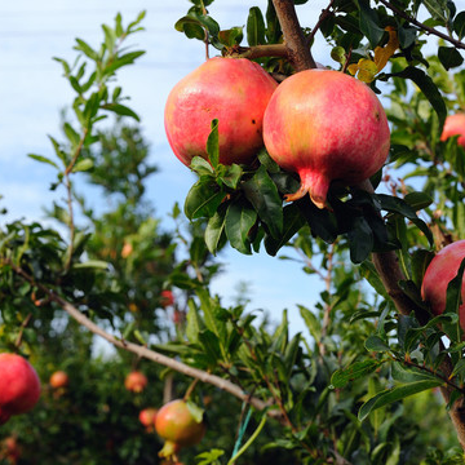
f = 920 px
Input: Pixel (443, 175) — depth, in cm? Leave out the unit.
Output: 120.3
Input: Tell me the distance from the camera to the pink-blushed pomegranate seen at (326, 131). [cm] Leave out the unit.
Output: 59.4
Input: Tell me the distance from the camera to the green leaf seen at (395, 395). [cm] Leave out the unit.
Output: 66.0
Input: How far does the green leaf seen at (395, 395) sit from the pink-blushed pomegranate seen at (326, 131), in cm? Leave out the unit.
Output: 20.1
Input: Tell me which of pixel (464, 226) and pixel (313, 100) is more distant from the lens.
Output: pixel (464, 226)
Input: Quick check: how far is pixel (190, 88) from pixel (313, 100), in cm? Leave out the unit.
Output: 9.0
